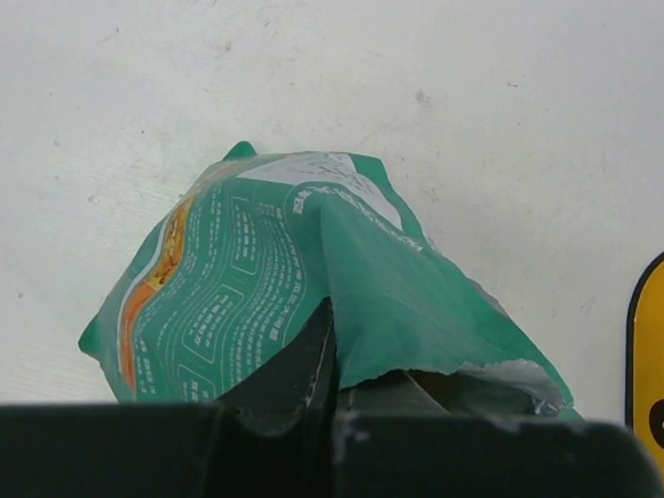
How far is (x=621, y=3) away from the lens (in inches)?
22.82

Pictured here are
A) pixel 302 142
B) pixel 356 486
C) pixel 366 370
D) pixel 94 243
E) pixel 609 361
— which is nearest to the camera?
pixel 356 486

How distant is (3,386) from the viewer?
0.435m

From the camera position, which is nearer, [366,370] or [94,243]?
[366,370]

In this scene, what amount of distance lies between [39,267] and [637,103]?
627 mm

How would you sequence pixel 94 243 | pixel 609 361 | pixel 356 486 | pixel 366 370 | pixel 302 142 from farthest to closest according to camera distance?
1. pixel 609 361
2. pixel 302 142
3. pixel 94 243
4. pixel 366 370
5. pixel 356 486

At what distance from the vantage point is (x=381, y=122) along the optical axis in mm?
514

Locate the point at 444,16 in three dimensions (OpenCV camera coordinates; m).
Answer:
(0.116, -0.241, 0.537)

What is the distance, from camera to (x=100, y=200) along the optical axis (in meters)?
0.462

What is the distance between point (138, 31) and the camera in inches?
18.91

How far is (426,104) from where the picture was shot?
0.524m

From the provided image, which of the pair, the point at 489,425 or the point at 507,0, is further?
the point at 507,0

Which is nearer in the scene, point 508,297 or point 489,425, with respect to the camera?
point 489,425

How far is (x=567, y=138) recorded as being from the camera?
1.805 ft

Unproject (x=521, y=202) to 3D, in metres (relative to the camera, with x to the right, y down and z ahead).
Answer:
(0.197, -0.049, 0.534)

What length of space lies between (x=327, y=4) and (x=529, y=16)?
0.728ft

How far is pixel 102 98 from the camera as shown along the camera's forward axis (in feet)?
1.540

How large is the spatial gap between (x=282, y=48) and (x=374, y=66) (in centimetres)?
9.1

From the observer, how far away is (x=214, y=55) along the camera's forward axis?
49.1cm

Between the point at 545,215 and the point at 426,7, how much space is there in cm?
24.8

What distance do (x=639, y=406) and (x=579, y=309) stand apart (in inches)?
4.70

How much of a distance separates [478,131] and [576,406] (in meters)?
0.301

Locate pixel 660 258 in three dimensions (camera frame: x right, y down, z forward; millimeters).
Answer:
(364, 10, 557)
